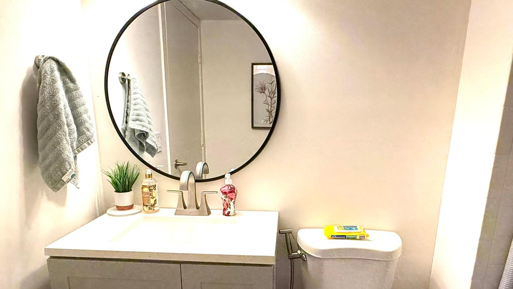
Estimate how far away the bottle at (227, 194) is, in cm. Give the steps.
Edges: (227, 172), (227, 216)
Real size ≈ 19.3 cm
Apparent size = 216 − 172 = 44 px
Focal length ≈ 330 px
Depth = focal length × real size / apparent size = 330 × 19.3 / 44 = 144.8 cm
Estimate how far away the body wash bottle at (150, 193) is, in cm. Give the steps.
Edges: (147, 169), (151, 213)
Real size ≈ 20.2 cm
Apparent size = √((151 − 147)² + (213 − 169)²) = 44 px
Depth = focal length × real size / apparent size = 330 × 20.2 / 44 = 151.5 cm
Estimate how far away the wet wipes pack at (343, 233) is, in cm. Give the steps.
Edges: (324, 232), (367, 233)
Real size ≈ 19.1 cm
Apparent size = √((367 − 324)² + (233 − 232)²) = 43 px
Depth = focal length × real size / apparent size = 330 × 19.1 / 43 = 146.6 cm
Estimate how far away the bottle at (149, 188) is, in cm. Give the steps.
Edges: (147, 168), (151, 213)
Real size ≈ 20.2 cm
Apparent size = √((151 − 147)² + (213 − 168)²) = 45 px
Depth = focal length × real size / apparent size = 330 × 20.2 / 45 = 148.1 cm
